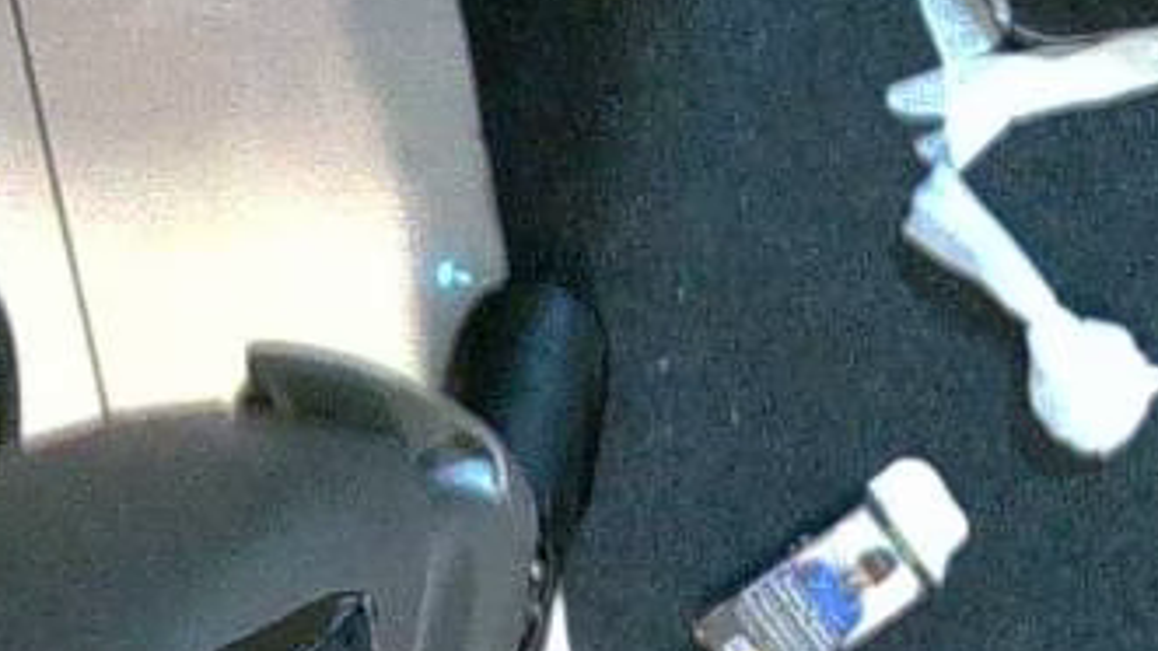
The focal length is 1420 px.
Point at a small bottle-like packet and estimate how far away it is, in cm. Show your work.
Position in the image: (855, 579)
Edge pixels: (805, 542), (878, 632)
Size in the image = sqrt((878 - 805)^2 + (632 - 542)^2) = 116 px
True size ≈ 5.0 cm
Distance = focal length * true size / size in the image = 1420 * 5.0 / 116 = 61.2 cm
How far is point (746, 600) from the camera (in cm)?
61.5
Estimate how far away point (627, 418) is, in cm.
61.9
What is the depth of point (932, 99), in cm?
59.2
